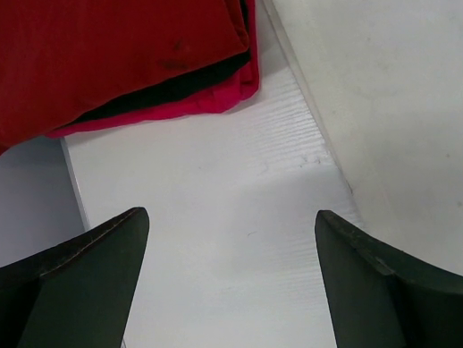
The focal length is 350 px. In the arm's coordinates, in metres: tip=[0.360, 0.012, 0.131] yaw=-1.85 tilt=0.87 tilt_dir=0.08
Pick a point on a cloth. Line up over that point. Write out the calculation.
Cloth: at (67, 33)
Spot straight below the gripper: (298, 187)
Error right in the picture ~ -0.127 m
Error up in the picture ~ 0.100 m
Picture right, in the arm's axes = (cos(yaw), sin(yaw)) = (cos(-1.85), sin(-1.85)) = (-0.276, -0.961)
Picture up, in the arm's axes = (-sin(yaw), cos(yaw)) = (0.961, -0.276)
Move = error right * picture right + error up * picture up = -0.127 * (-0.276, -0.961) + 0.100 * (0.961, -0.276) = (0.131, 0.094) m
New position = tip + move = (0.360, 0.012) + (0.131, 0.094) = (0.491, 0.106) m
Distance to move = sqrt(0.131**2 + 0.094**2) = 0.161 m
Lined up before the move (within 0.02 m)? 0.161 >= 0.02, so no
